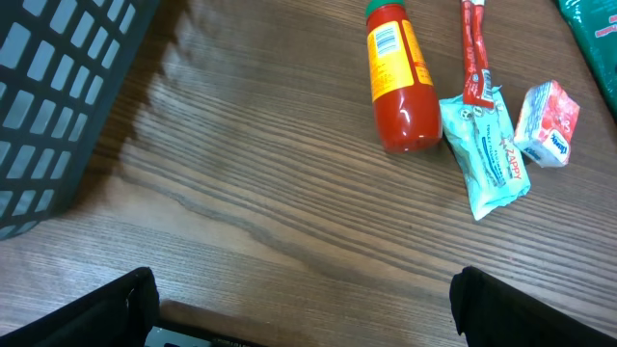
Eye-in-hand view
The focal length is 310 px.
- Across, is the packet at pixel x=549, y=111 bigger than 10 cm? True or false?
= False
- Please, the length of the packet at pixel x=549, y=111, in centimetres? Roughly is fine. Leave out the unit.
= 8
